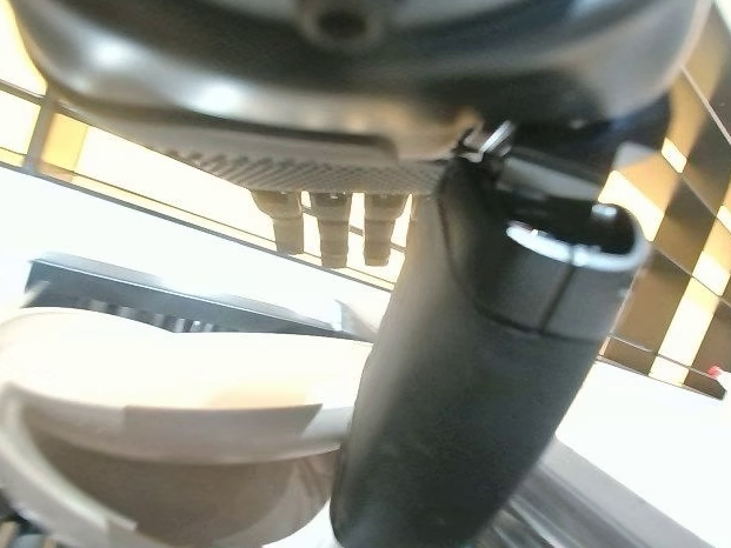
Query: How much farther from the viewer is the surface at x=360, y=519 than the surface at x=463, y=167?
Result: My estimate is 20 mm.
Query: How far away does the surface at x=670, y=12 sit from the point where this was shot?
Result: Estimated at 45 mm.
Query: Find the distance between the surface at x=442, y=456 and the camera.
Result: Somewhere near 62 mm.
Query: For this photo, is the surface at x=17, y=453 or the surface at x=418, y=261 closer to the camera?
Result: The surface at x=418, y=261 is closest.
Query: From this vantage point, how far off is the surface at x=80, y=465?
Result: Roughly 100 mm.
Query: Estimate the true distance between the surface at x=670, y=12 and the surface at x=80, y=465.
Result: Best guess: 157 mm.
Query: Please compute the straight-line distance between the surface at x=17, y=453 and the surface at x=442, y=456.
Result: roughly 114 mm
